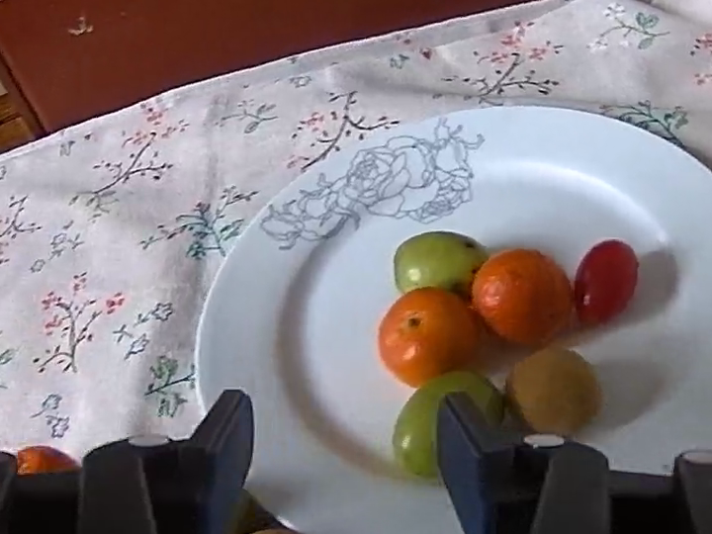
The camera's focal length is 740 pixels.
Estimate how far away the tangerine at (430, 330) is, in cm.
23.4
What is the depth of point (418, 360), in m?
0.225
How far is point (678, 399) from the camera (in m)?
0.203
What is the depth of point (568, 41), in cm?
35.9
